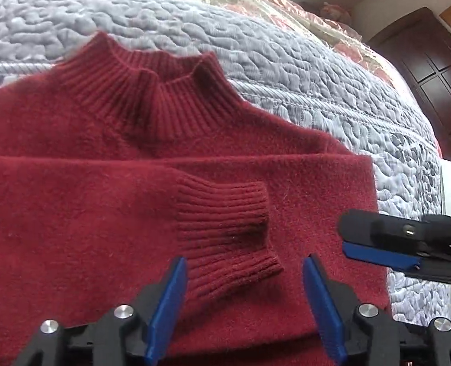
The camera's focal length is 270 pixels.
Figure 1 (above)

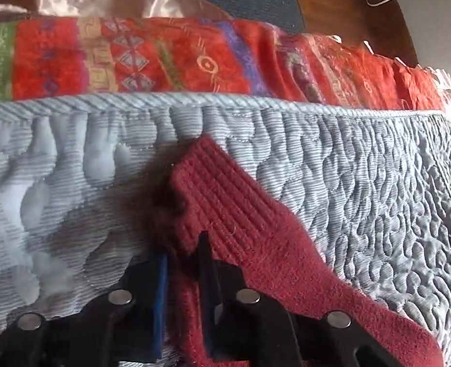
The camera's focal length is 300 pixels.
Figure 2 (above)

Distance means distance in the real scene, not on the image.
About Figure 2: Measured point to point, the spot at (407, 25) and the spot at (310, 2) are 91 centimeters apart.
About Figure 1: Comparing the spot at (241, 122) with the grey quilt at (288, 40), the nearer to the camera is the spot at (241, 122).
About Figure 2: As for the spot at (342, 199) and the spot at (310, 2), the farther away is the spot at (310, 2).
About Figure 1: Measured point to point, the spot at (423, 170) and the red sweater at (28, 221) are 54 centimeters apart.
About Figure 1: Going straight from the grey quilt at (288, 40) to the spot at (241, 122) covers 16 centimeters.
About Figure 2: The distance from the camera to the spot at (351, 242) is 22 centimeters.
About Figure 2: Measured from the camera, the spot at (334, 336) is 7 centimeters away.
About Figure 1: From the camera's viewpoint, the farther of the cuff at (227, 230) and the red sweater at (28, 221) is the cuff.
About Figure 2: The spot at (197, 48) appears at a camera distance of 18 centimeters.
